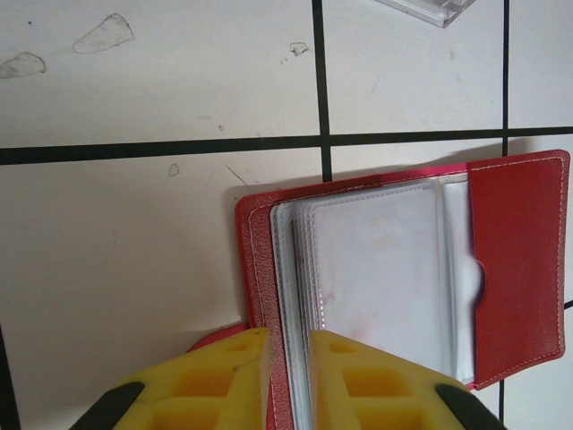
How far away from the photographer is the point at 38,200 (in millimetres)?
88

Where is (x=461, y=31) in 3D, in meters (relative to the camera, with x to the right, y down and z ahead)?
(0.074, -0.077, 0.146)

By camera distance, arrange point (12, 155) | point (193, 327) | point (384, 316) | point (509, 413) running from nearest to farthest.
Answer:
point (12, 155) → point (193, 327) → point (384, 316) → point (509, 413)

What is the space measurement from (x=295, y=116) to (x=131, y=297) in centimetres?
7.5

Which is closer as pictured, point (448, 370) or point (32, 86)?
point (32, 86)

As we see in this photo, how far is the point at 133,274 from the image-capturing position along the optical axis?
0.100 metres

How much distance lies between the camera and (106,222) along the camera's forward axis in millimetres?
95

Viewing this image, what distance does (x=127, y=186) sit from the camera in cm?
9.7

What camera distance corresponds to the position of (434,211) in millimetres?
135

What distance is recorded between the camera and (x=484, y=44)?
15.3 centimetres

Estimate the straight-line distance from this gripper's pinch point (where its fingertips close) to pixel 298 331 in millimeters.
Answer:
24

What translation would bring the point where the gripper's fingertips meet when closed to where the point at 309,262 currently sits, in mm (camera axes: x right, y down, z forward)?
(6, -20, 16)

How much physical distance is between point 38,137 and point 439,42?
0.144 meters

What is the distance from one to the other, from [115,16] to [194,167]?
0.143 feet

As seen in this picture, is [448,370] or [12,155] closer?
[12,155]

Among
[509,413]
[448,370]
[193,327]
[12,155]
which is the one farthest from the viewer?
[509,413]

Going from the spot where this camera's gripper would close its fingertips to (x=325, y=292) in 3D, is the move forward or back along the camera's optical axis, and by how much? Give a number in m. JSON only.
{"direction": "forward", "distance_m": 0.022}

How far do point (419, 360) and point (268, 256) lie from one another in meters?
0.079

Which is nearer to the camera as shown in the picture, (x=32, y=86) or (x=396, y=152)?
(x=32, y=86)

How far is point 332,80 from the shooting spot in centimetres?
12.2

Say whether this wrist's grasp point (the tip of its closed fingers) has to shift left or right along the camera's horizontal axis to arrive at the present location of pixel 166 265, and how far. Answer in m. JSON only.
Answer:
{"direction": "left", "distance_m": 0.036}

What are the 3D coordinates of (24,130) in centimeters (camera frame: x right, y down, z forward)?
(-6.3, -2.1, 8.5)

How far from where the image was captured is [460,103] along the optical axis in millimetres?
150

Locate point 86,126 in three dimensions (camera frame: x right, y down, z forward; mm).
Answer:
(-51, -23, 91)

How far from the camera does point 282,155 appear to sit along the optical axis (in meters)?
0.116

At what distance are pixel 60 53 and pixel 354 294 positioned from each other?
4.32 inches
